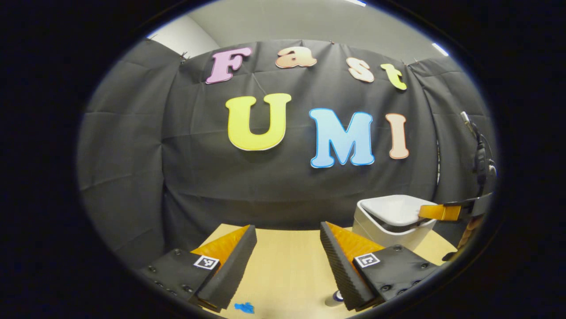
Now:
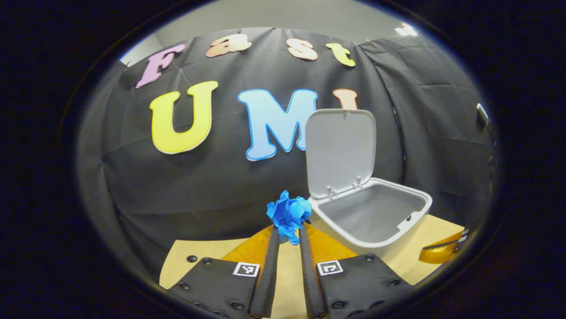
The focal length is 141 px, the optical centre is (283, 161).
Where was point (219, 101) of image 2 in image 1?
[291, 112]
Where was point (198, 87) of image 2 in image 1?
[273, 97]
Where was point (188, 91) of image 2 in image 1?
[264, 99]
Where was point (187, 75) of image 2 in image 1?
[261, 82]
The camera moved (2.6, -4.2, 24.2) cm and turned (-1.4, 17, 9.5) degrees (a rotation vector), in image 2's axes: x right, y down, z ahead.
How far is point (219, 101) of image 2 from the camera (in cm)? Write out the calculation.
Same point in image 1: (291, 112)
Lens distortion: too large to triangulate
Depth ≈ 61.8 cm
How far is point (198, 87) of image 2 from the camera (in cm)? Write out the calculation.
Same point in image 1: (273, 97)
Lens distortion: too large to triangulate
Depth ≈ 56.8 cm
